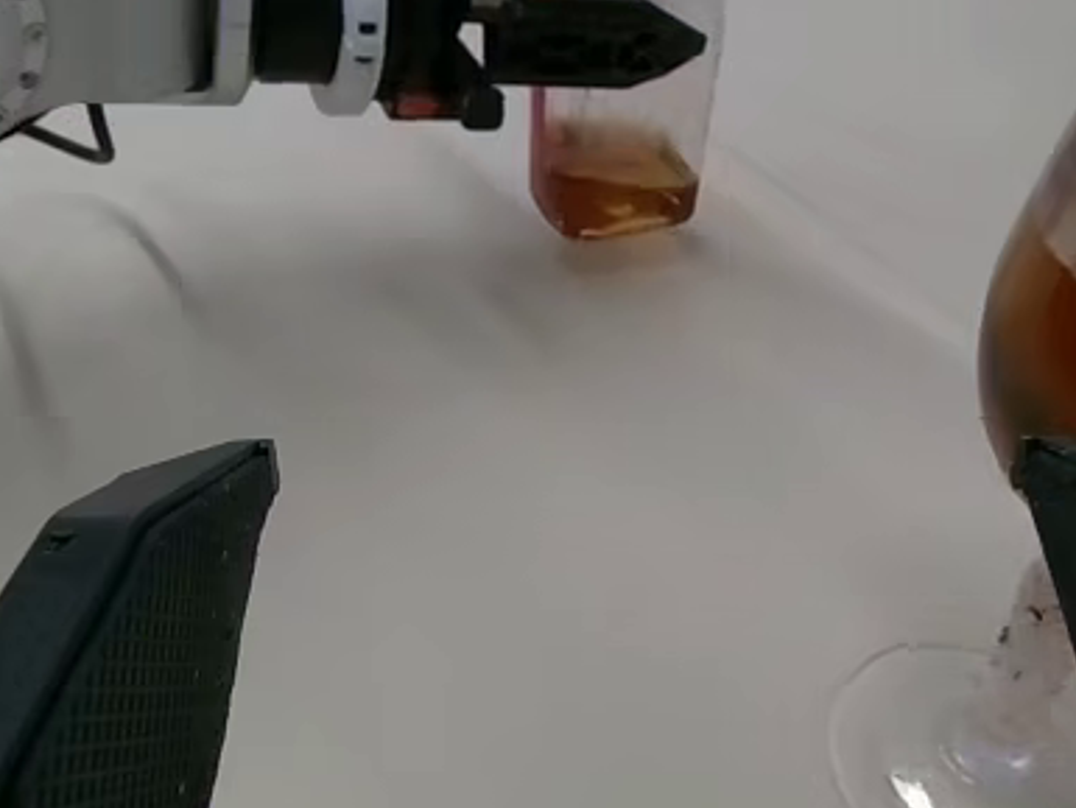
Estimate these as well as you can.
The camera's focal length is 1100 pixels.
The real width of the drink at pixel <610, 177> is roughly 6 cm.
